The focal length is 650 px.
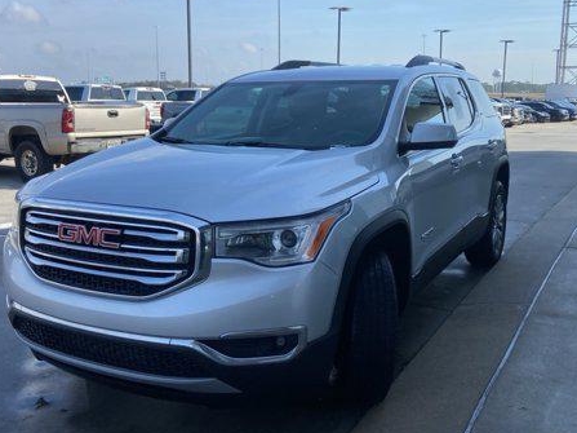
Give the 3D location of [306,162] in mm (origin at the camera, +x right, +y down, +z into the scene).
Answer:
(92, -275, 3303)

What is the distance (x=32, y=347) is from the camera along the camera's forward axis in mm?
3201

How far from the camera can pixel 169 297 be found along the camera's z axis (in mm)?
2725

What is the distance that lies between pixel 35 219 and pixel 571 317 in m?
3.72

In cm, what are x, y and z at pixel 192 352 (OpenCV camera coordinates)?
(-38, 54, 265)

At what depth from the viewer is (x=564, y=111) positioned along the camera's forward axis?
166 feet

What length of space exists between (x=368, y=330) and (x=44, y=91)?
11.6m

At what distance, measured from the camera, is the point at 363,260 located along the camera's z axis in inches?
126

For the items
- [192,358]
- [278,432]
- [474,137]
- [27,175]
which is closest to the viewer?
[192,358]

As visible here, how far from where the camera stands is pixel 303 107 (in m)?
4.27

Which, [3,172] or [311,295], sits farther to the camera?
[3,172]

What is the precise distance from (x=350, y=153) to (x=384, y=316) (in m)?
0.88

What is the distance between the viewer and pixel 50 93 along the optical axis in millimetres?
13134

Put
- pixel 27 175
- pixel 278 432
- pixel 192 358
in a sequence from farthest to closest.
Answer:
pixel 27 175 → pixel 278 432 → pixel 192 358

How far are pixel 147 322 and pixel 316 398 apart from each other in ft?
2.83

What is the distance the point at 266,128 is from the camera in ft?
13.7

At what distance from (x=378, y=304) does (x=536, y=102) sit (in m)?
51.4

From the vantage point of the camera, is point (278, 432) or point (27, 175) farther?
point (27, 175)

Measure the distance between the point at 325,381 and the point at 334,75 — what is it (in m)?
2.33

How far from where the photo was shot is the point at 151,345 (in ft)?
8.85

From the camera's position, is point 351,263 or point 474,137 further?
point 474,137

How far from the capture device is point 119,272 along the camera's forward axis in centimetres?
285

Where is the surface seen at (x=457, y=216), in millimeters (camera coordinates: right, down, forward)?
(1232, 0, 4741)
